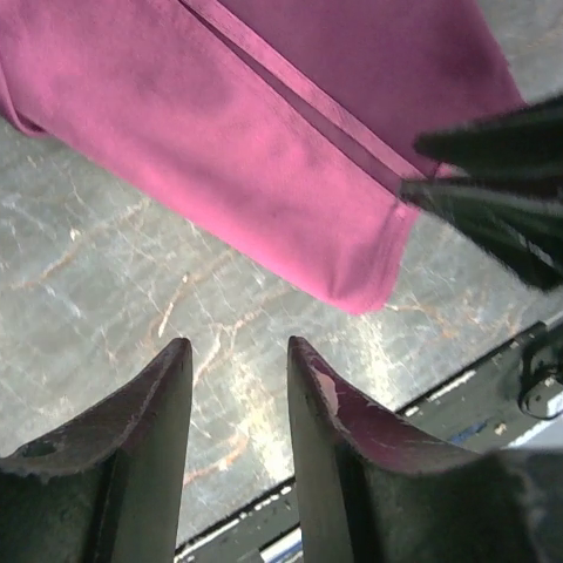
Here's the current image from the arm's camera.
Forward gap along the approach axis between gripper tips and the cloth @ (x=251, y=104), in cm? 12.1 cm
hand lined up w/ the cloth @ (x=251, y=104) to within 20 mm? Yes
